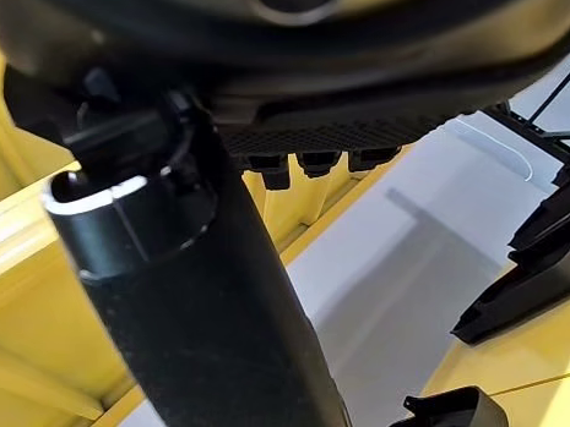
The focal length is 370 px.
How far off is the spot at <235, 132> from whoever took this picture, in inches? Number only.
2.4
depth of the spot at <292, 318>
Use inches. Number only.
2.5
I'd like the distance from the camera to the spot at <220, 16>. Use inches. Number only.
1.8
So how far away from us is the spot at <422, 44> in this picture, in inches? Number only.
2.0
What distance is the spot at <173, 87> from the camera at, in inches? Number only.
2.0
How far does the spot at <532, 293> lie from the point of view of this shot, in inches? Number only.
17.1
